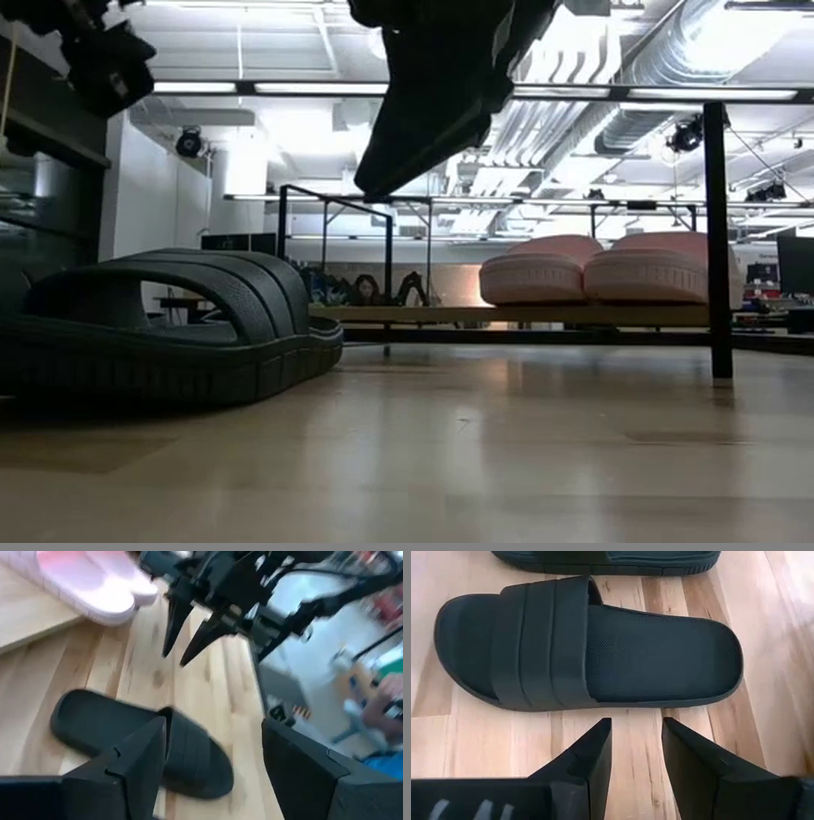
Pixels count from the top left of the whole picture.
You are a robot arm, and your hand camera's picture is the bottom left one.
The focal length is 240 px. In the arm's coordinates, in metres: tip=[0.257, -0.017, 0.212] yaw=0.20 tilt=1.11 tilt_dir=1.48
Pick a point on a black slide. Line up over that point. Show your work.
Black slide: at (105, 721)
Where the gripper would land: (101, 819)
Gap right in the picture ≈ -0.027 m
Gap up in the picture ≈ 0.104 m
Picture right, in the arm's axes = (cos(yaw), sin(yaw)) = (cos(0.20), sin(0.20)) = (0.980, 0.199)
Picture up, in the arm's axes = (-sin(yaw), cos(yaw)) = (-0.199, 0.980)
Move = gap right * picture right + gap up * picture up = -0.027 * (0.980, 0.199) + 0.104 * (-0.199, 0.980) = (-0.047, 0.097) m
New position = tip + move = (0.257, -0.017) + (-0.047, 0.097) = (0.210, 0.080) m
Length of the move = sqrt((-0.047)^2 + 0.097^2) = 0.108 m
Lined up to begin with (within 0.02 m)? 0.108 >= 0.02, so no
